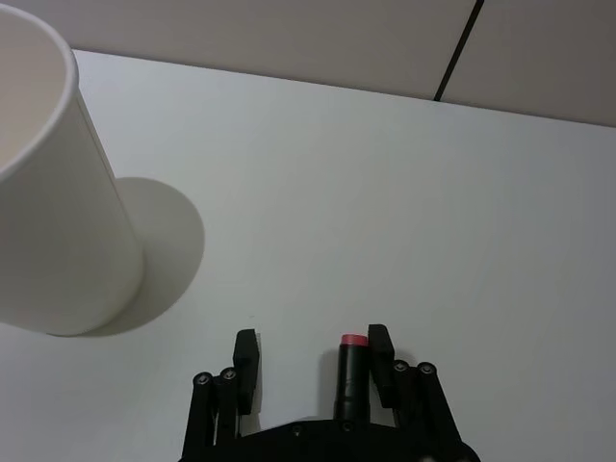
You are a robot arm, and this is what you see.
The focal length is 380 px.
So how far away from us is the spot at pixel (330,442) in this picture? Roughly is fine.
about 103 millimetres
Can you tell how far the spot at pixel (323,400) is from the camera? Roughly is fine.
about 158 millimetres
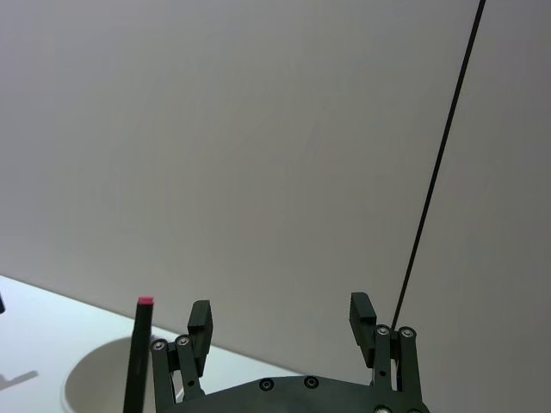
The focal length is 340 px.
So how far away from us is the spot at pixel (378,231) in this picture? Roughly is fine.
about 330 millimetres
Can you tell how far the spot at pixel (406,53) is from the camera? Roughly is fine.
about 273 millimetres
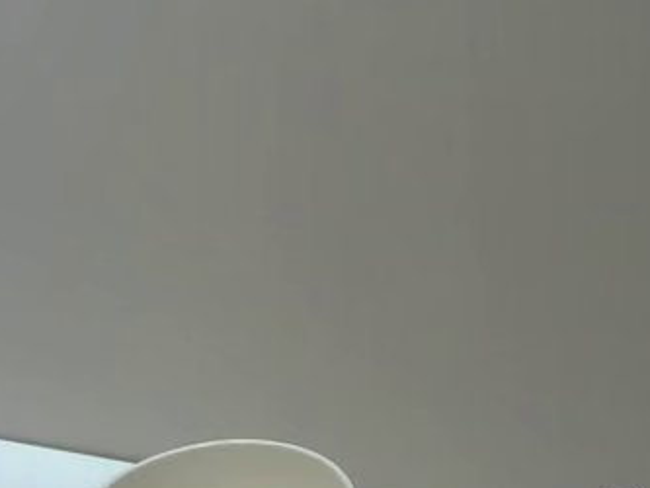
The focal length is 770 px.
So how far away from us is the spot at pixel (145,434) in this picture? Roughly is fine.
about 501 millimetres
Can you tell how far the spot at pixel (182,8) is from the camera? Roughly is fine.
about 395 millimetres
